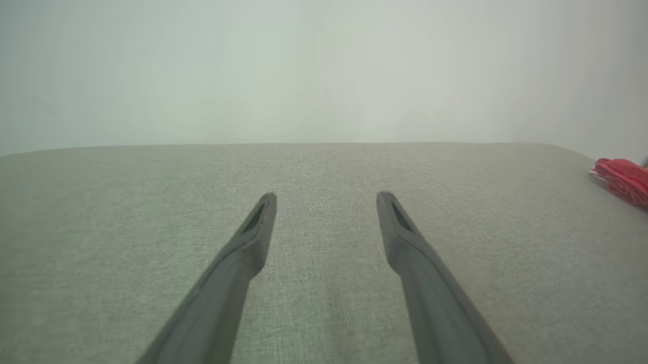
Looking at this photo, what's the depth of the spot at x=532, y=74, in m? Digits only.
0.589
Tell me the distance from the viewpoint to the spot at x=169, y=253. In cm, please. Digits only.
16.7
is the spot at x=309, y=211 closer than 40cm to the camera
Yes
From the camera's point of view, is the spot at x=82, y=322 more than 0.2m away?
No
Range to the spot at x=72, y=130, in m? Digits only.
0.427
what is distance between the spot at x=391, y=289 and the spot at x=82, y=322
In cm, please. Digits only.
18.0
